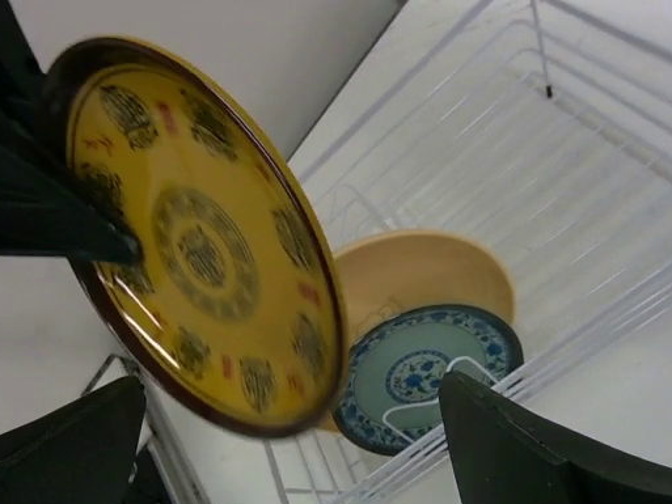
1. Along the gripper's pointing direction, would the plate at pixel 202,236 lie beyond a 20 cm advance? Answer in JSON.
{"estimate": false}
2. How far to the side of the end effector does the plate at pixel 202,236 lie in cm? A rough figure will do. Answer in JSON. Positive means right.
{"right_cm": -3}
